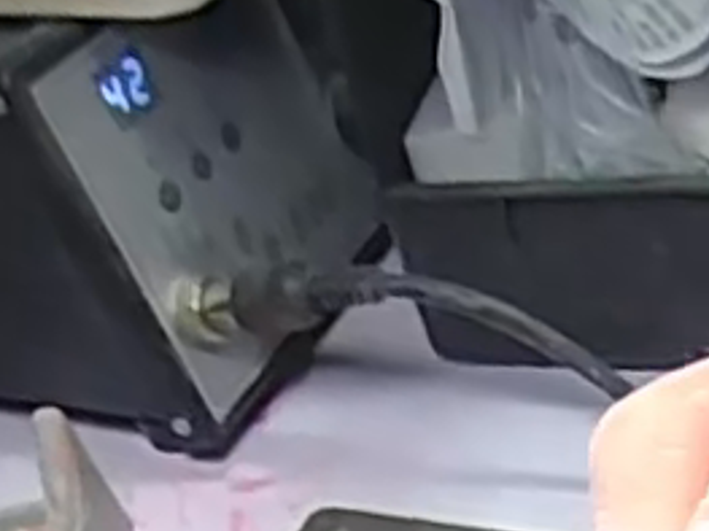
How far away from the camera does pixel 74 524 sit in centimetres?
37.5

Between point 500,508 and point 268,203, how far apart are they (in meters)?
0.112

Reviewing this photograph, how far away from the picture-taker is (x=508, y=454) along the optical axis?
420mm

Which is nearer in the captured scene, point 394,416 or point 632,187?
point 632,187

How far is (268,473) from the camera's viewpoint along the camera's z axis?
0.427 metres

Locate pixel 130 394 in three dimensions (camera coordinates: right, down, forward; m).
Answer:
(-0.058, 0.034, 0.428)

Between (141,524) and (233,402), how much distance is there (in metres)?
0.039

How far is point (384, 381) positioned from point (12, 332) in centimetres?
10.0

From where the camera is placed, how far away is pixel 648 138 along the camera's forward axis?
15.47 inches

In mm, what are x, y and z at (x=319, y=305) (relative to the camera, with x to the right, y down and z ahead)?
(-8, 10, 400)

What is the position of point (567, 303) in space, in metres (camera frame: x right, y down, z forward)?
(0.057, 0.010, 0.431)

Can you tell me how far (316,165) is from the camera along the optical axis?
1.570 feet

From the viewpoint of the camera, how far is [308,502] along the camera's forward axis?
415 millimetres

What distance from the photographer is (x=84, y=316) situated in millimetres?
419

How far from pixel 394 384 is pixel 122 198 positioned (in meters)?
0.094

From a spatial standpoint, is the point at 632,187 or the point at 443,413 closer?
the point at 632,187

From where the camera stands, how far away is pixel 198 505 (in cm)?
41.9

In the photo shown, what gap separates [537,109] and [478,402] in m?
0.082

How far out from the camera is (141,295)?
1.343 feet

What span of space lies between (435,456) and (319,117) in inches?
4.57

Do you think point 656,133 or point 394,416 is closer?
point 656,133
